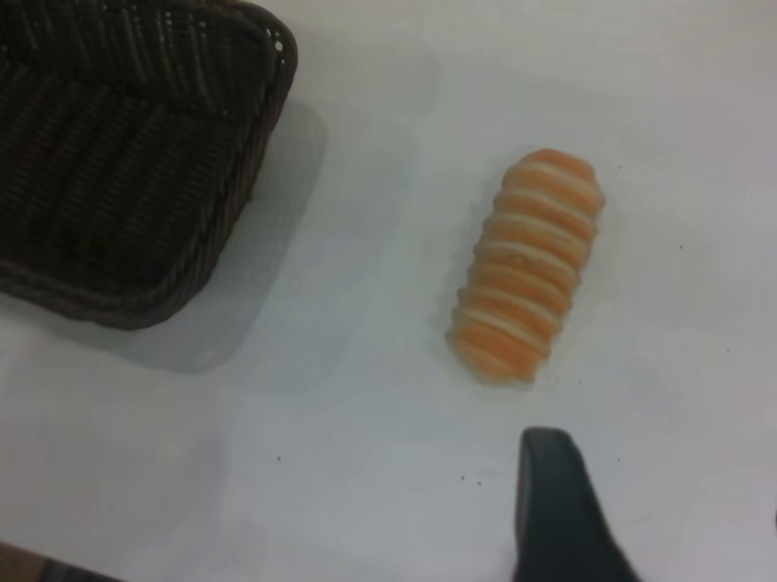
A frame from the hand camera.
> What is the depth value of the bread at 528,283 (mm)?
~410 mm
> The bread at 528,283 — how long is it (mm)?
~146 mm
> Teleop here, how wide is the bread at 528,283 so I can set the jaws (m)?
~0.063 m
